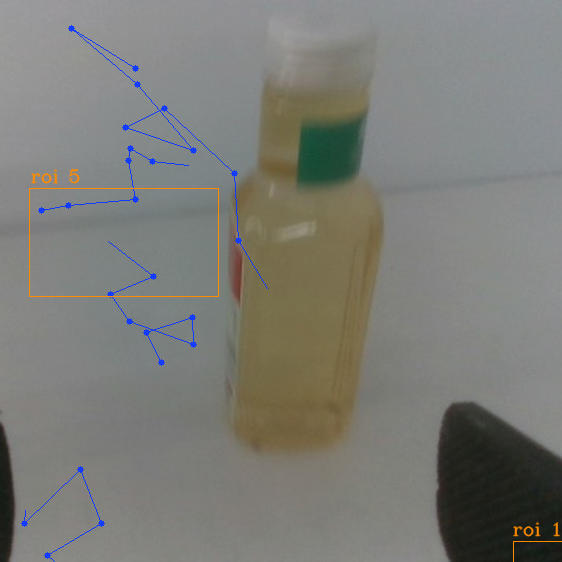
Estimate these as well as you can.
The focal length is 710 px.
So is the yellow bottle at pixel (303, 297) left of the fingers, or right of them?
right

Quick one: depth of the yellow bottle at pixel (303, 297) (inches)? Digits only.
11.8

